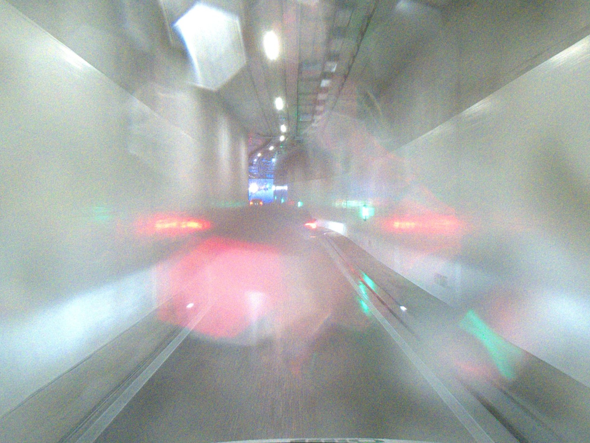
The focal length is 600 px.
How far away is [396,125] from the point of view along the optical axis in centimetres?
1529

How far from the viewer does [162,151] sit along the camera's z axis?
9.87 m

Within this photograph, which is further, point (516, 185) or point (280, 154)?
point (280, 154)

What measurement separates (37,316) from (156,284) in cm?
441

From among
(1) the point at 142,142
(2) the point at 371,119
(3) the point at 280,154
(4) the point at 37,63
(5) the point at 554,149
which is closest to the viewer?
(4) the point at 37,63

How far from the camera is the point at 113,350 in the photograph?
6.79 m

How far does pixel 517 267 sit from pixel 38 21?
567 centimetres

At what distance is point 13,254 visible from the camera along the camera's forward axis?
4615 millimetres

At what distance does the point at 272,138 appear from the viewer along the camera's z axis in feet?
103

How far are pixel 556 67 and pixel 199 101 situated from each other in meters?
9.45

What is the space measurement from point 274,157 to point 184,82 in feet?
122

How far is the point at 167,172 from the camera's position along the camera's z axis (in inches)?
406

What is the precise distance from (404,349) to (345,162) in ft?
77.9

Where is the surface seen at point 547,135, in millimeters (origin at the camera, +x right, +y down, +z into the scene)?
(2663, -862, 6221)

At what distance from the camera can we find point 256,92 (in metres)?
17.5

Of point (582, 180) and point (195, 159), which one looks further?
point (195, 159)

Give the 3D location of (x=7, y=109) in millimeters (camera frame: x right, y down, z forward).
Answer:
(-2177, -807, 4542)

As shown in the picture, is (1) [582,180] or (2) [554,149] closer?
(1) [582,180]

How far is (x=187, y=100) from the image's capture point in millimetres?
12418

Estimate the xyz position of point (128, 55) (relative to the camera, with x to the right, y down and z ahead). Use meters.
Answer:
(-2.21, -2.11, 7.95)

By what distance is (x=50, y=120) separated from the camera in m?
5.27

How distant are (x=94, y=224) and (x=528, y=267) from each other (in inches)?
193

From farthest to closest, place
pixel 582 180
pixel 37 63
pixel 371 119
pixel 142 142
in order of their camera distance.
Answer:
pixel 371 119 > pixel 142 142 > pixel 582 180 > pixel 37 63
